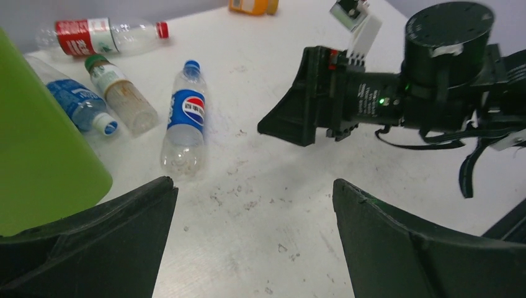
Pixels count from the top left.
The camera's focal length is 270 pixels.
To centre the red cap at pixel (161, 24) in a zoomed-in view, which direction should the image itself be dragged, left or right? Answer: Right.
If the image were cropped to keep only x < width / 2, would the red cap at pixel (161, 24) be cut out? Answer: No.
